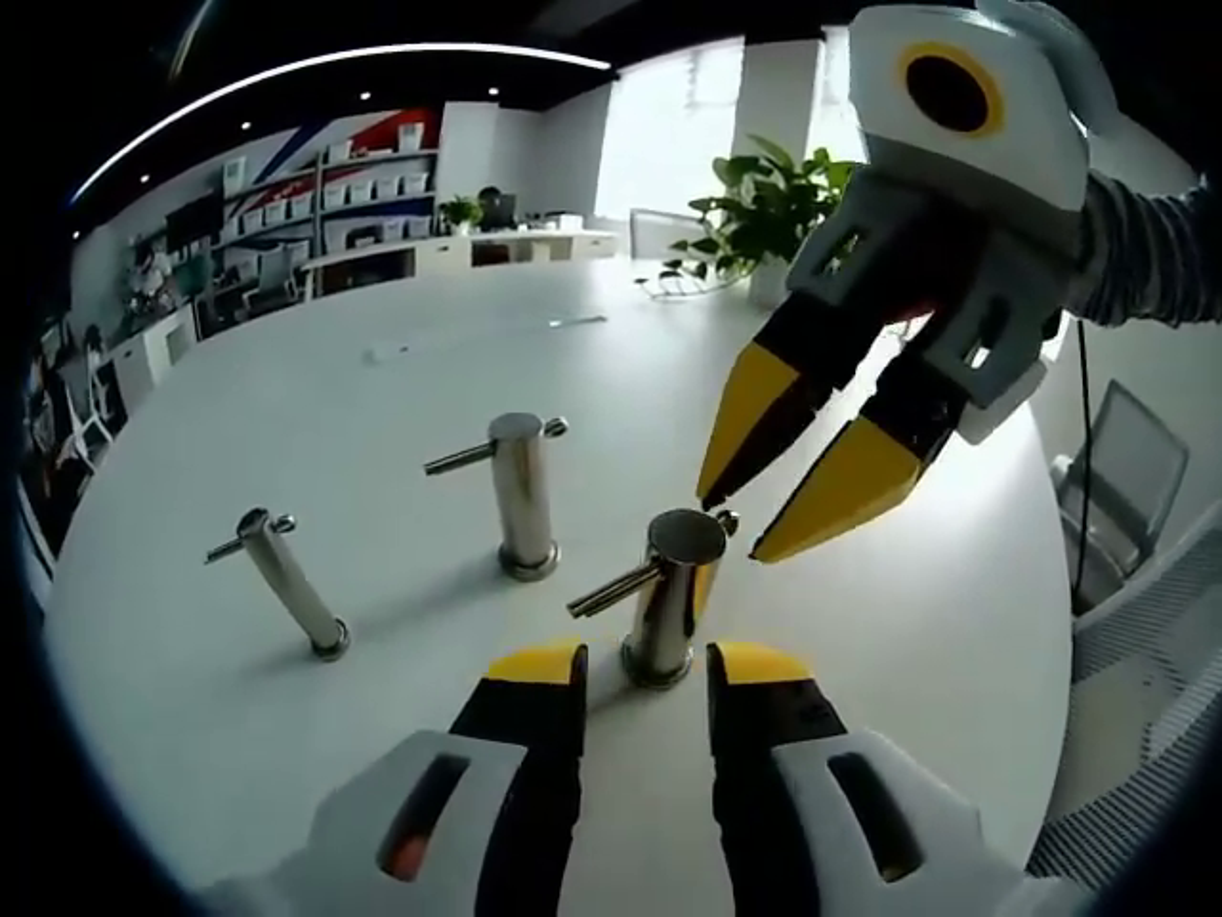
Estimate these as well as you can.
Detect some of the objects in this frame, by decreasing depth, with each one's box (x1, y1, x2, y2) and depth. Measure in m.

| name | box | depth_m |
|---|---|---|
| white storage bin | [405, 216, 432, 239] | 3.519 |
| white storage bin | [403, 172, 430, 195] | 3.216 |
| white storage bin | [376, 176, 401, 201] | 3.049 |
| white desk | [300, 229, 619, 300] | 3.003 |
| green potted plant | [439, 195, 483, 235] | 2.381 |
| gray mesh chair | [628, 208, 705, 260] | 1.451 |
| green potted plant | [661, 136, 853, 308] | 0.604 |

